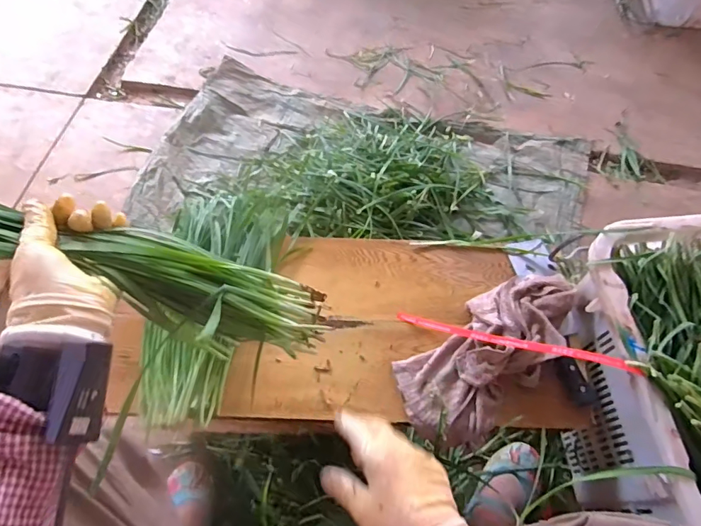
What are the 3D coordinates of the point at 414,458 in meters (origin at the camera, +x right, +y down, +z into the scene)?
(0.058, 0.175, 0.404)

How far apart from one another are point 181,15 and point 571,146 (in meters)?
1.268

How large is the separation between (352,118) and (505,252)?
0.641 meters

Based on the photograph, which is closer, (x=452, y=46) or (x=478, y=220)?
(x=478, y=220)

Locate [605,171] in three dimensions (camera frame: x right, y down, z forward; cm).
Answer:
(69.3, -24.8, 122.7)

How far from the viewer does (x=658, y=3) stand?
1.561 meters

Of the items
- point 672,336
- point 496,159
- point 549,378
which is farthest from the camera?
point 496,159

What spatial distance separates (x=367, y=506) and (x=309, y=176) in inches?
33.39

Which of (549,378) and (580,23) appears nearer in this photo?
(549,378)

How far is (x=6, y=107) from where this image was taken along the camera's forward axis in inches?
48.21

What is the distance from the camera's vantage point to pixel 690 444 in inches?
21.08

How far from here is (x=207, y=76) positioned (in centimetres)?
131.8

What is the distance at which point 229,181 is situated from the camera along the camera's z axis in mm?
1125

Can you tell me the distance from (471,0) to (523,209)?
0.908m

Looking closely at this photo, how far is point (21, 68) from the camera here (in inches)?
51.45

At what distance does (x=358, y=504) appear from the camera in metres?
0.390

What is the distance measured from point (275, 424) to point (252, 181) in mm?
635

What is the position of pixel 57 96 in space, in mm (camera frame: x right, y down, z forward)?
(-822, -467, 1262)

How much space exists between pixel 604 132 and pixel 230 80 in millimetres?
1060

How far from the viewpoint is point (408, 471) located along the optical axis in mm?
385

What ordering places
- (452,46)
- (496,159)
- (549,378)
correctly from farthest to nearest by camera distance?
1. (452,46)
2. (496,159)
3. (549,378)

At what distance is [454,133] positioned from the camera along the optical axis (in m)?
1.239

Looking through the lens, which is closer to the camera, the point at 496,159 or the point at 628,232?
the point at 628,232
